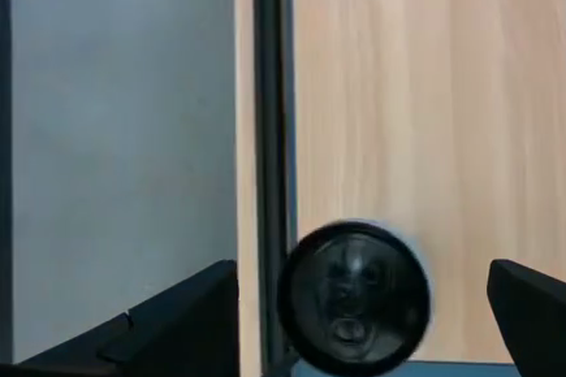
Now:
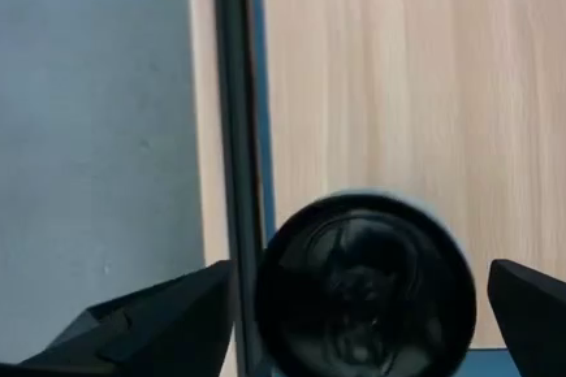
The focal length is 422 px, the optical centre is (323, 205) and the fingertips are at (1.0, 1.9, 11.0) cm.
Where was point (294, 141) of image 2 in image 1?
[316, 176]
